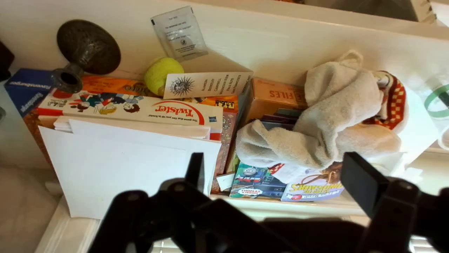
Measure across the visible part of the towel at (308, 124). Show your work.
Actual size ≈ 24.1 cm
Opposite edges: (236, 151), (383, 97)
Size in pixels = √((383 - 236)² + (151 - 97)²) = 157 px
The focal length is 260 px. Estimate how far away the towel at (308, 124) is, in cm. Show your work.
Depth = focal length · actual size / size in pixels = 260 · 24.1 / 157 = 39.9 cm
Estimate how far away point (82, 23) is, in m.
0.37
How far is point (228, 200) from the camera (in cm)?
61.9
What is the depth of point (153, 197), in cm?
11.4
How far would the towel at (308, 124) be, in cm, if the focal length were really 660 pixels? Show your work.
Depth = focal length · actual size / size in pixels = 660 · 24.1 / 157 = 101.3 cm
